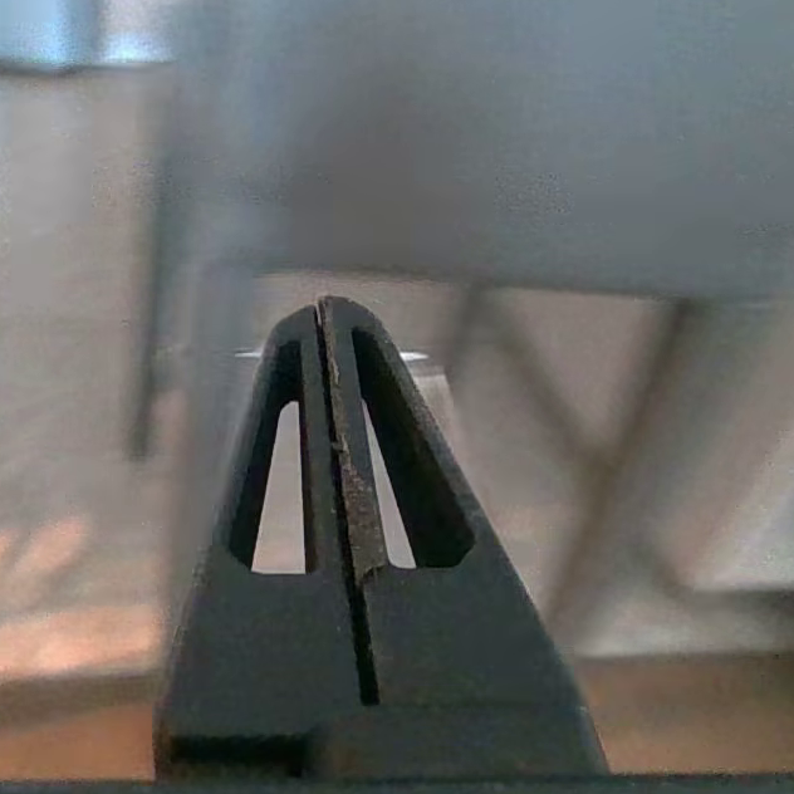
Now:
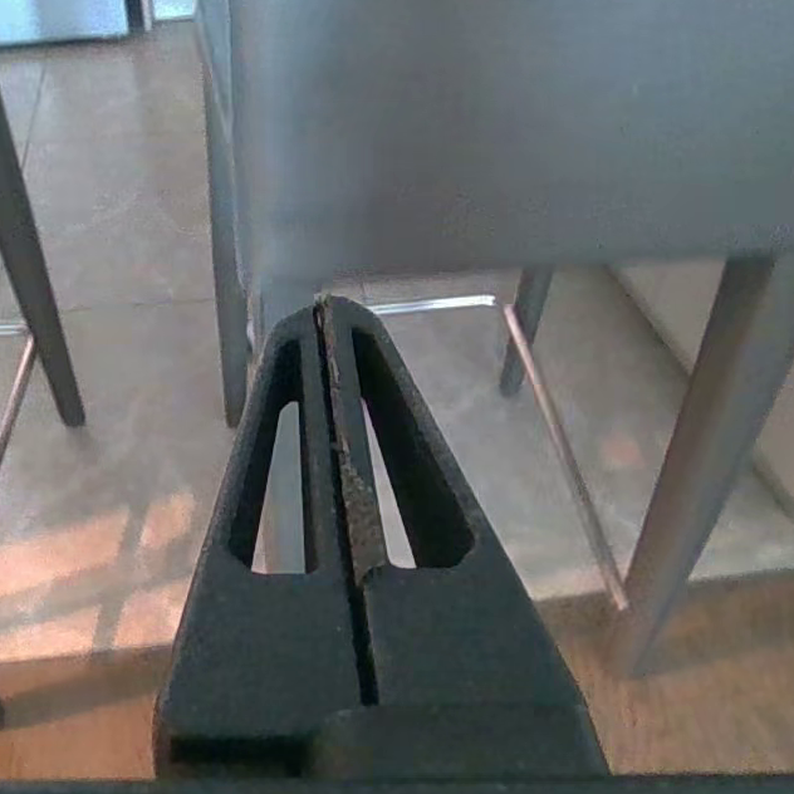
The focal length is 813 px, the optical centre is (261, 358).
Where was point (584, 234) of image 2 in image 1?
[534, 254]
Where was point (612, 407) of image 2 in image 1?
[517, 481]
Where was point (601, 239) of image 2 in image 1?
[549, 262]
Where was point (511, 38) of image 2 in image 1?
[492, 32]
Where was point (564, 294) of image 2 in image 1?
[481, 369]
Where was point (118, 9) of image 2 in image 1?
[73, 39]
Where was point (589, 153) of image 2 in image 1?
[550, 169]
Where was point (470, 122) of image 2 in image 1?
[440, 114]
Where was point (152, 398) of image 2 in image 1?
[56, 418]
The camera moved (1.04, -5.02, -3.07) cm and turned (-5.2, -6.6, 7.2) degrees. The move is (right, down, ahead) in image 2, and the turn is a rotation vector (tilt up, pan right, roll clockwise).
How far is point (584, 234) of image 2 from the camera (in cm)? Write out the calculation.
Match in image 1: (534, 254)
Lens distortion: small
With the camera's turn undone = (534, 254) rotated by (5.2, 6.6, -7.2) degrees = (628, 129)
Shift in y = 129 - 234 = -105 px
Pixels from centre = 129 - 358 = -229 px
Depth = (focal length × move down - pixels from centre × move ahead) / shift = (813 × (-5.02) - (-229) × (-3.07)) / (-105) = (-4081.26 - 703.03) / (-105) = -4784.29 / (-105) = 45.6 cm
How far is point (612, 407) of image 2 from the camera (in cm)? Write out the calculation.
Match in image 1: (517, 481)
Lens distortion: small
With the camera's turn undone = (517, 481) rotated by (5.2, 6.6, -7.2) degrees = (631, 370)
Shift in y = 370 - 407 = -37 px
Pixels from centre = 370 - 358 = 12 px
Depth = (focal length × move down - pixels from centre × move ahead) / shift = (813 × (-5.02) - 12 × (-3.07)) / (-37) = (-4081.26 - (-36.84)) / (-37) = -4044.42 / (-37) = 109.3 cm
